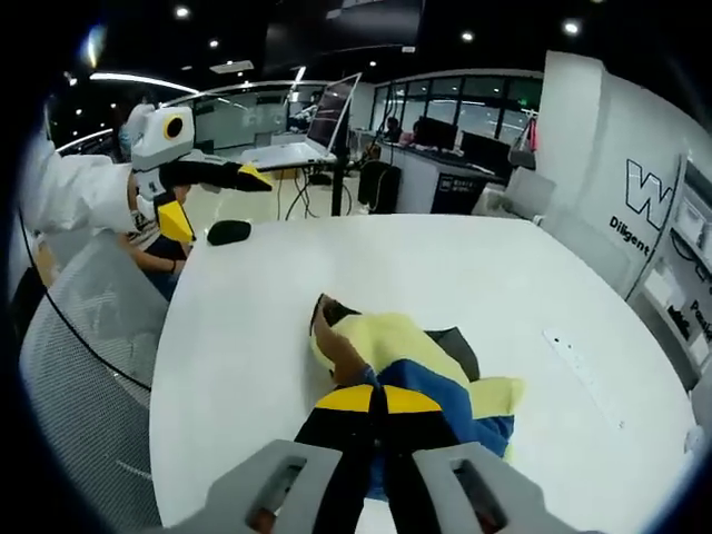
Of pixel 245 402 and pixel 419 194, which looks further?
pixel 419 194

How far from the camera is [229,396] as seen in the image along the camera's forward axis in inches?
7.42

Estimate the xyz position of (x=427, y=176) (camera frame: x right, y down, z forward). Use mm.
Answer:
(546, -966, 2030)

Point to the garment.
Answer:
[417, 362]

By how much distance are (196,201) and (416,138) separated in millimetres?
3019

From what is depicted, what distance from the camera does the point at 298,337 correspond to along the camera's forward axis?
268 mm

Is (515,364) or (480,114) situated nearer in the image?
(515,364)

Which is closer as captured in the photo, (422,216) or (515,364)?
(515,364)

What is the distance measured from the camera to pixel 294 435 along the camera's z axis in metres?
0.173

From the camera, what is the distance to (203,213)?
2.169 m

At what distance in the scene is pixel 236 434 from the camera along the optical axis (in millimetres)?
159

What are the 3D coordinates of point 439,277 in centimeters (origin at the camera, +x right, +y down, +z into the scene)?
(12.4, -0.1, 40.4)

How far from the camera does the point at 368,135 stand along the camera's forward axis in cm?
471.7

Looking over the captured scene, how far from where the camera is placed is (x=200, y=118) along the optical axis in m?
3.540

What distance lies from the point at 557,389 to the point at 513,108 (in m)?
4.029

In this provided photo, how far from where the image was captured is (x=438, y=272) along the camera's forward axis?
0.418m

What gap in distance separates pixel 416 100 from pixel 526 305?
5707 mm

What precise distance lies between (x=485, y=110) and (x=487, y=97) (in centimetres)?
27.5
